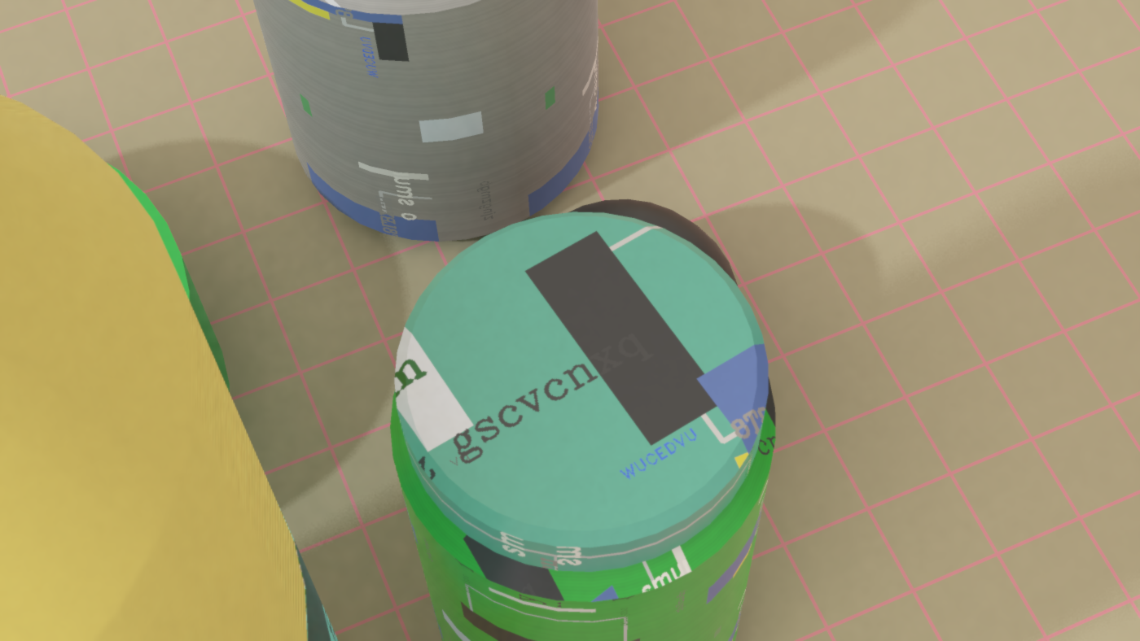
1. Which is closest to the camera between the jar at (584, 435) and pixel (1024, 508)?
The jar at (584, 435).
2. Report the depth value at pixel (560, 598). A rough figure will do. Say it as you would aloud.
Two hundred ninety-two millimetres.
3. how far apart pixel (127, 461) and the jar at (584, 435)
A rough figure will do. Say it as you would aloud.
One hundred twenty-two millimetres.
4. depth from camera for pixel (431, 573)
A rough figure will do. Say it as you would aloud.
Three hundred twenty-six millimetres.
